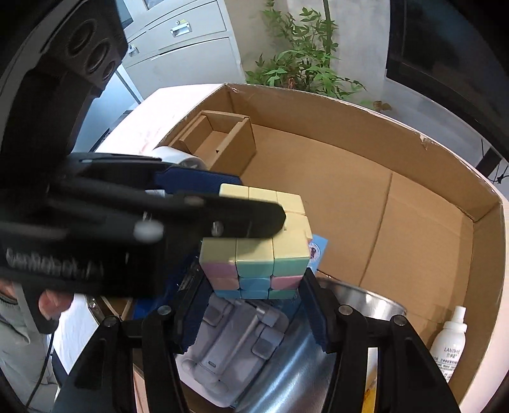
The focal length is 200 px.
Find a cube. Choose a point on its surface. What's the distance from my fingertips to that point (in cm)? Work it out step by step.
Where the fingertips would meet: at (256, 273), depth ≈ 12.9 cm
Cube: at (290, 247), depth ≈ 10.0 cm
Ahead = object depth − fingertip depth = 10.0 − 12.9 = -2.9 cm
Right of the fingertips ≈ 1.8 cm
Down from the fingertips ≈ -2.2 cm
Total distance = √(ahead² + right² + down²) = √((-2.9)² + 1.8² + (-2.2)²) = 4.1 cm
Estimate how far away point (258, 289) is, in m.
0.121
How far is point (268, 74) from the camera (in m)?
0.547
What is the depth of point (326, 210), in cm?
22.5
